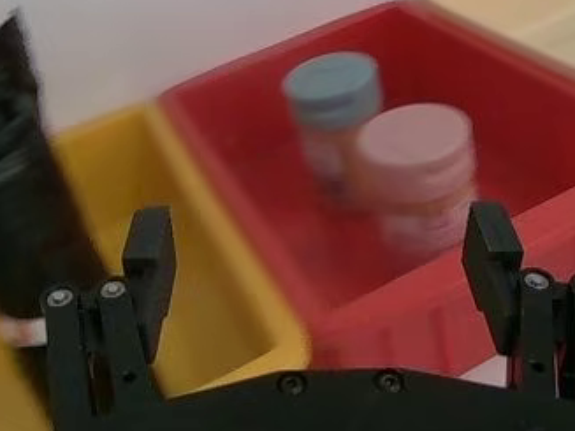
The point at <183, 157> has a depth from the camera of 365mm.
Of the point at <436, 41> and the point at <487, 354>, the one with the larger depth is the point at <436, 41>.
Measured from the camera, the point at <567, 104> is 330mm away.
